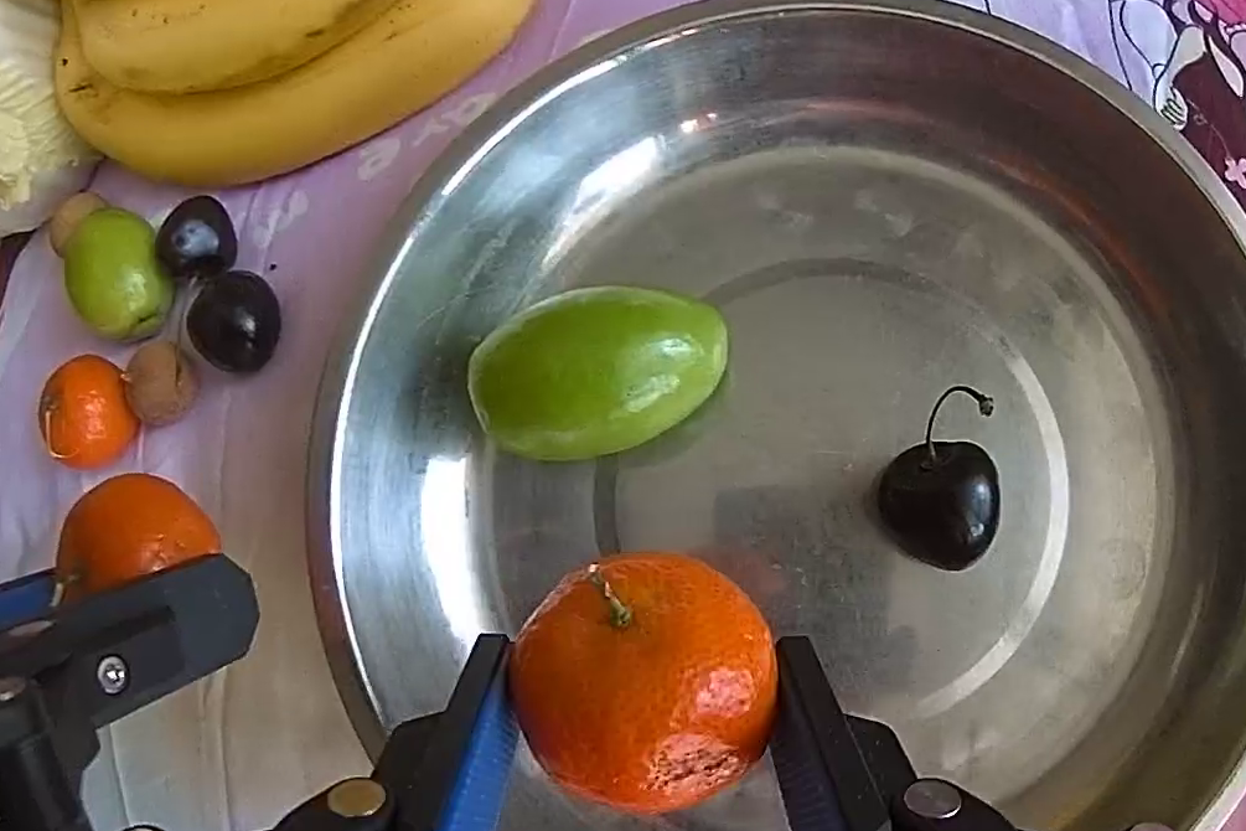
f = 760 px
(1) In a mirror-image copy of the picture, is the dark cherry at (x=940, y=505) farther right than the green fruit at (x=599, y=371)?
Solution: No.
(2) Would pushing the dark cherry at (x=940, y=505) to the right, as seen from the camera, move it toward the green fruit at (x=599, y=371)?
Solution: No.
